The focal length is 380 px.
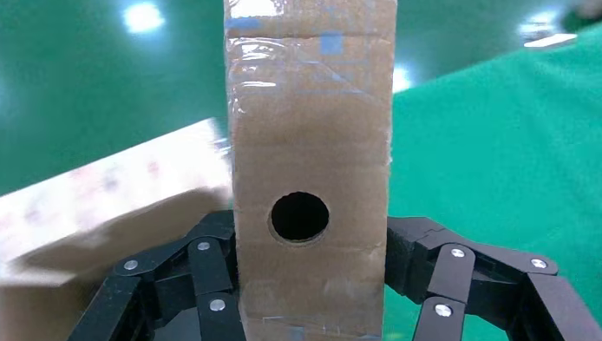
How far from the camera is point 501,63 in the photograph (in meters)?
0.75

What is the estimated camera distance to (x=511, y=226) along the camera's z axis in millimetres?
661

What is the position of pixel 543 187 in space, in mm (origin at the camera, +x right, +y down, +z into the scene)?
(423, 31, 683)

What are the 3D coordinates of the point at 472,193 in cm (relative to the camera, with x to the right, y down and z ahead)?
(29.6, 4.2, 67.2)

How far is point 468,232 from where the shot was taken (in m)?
0.65

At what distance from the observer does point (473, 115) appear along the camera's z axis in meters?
0.71

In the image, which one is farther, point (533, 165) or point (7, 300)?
point (533, 165)

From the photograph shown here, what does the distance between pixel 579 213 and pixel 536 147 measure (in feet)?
0.44

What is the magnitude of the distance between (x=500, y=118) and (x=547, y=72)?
13.9 centimetres

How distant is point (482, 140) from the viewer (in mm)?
699

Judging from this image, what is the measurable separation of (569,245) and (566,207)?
6.6cm

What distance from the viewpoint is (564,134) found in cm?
71.3

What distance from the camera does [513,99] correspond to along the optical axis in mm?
726

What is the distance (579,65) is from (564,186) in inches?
9.59

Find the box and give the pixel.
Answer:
(309, 125)

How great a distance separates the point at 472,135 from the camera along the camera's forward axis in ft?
2.30

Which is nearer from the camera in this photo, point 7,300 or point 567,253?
point 7,300
